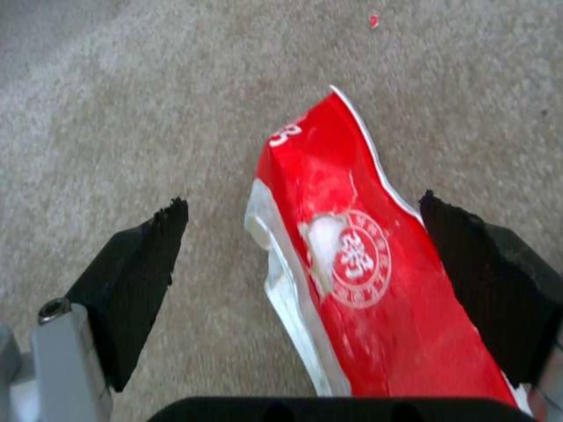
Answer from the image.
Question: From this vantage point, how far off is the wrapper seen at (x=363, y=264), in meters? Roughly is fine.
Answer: 0.14

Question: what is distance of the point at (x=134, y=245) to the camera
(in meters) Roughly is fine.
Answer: 0.09

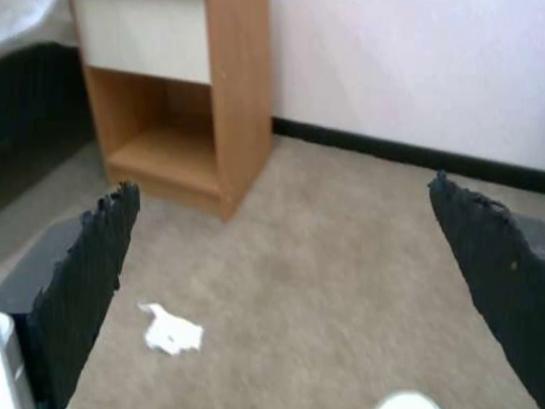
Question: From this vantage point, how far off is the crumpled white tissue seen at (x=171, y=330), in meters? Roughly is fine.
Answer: 0.69

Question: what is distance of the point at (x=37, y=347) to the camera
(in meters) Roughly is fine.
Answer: 0.07

